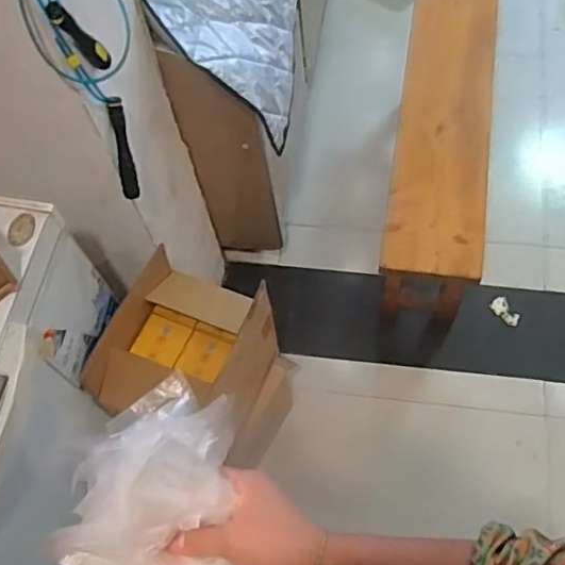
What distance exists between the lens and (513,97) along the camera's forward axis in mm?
2248

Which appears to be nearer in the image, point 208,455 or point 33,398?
point 208,455

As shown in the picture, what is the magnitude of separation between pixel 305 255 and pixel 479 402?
0.674 metres

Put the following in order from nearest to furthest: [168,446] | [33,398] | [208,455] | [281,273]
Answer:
[168,446]
[208,455]
[33,398]
[281,273]

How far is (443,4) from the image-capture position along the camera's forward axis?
1725 millimetres

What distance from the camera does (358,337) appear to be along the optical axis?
1.888m

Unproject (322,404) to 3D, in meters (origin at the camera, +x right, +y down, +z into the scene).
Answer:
(0.115, 0.344, 1.657)

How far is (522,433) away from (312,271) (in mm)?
773

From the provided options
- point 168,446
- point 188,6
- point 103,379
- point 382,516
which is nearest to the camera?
point 168,446

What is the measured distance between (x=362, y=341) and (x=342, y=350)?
2.81 inches

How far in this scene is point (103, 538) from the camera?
1.354 ft

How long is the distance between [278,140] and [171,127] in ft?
0.762

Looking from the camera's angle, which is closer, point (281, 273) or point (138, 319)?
point (138, 319)

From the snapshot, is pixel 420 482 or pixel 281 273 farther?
pixel 281 273

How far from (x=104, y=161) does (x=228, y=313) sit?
0.398 metres

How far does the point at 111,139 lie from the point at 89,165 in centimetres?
11.3

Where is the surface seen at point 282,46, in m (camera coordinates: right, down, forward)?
(0.003, -0.523, 1.403)

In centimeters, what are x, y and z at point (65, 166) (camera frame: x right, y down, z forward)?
(-38.9, -20.5, 113.1)

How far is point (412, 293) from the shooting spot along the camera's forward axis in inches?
64.08

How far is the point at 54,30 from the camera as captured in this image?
82.9 centimetres

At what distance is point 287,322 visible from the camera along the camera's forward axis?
1.929 metres

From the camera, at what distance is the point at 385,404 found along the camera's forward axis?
1664mm

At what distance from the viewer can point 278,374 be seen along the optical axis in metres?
1.422
